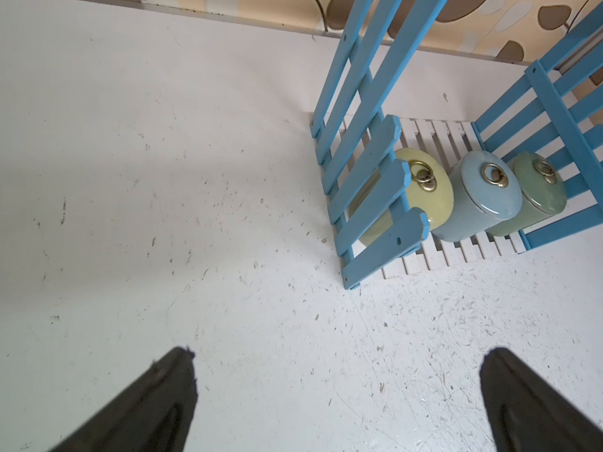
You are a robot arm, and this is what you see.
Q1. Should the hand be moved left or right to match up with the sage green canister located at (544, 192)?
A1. right

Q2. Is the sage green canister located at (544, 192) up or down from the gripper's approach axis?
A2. Go down.

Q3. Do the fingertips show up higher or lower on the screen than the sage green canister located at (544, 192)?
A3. In the 2D image, the fingertips appear lower than the sage green canister located at (544, 192).

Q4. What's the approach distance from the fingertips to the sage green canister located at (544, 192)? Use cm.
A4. The sage green canister located at (544, 192): 25 centimetres.

